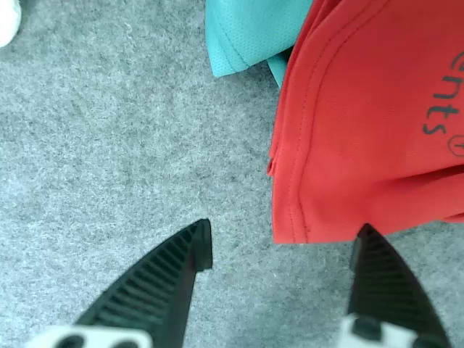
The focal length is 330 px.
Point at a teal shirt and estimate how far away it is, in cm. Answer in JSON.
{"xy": [246, 37], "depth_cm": 13.4}
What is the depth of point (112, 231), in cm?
20.5
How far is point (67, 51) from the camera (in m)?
0.16
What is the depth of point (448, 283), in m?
0.24
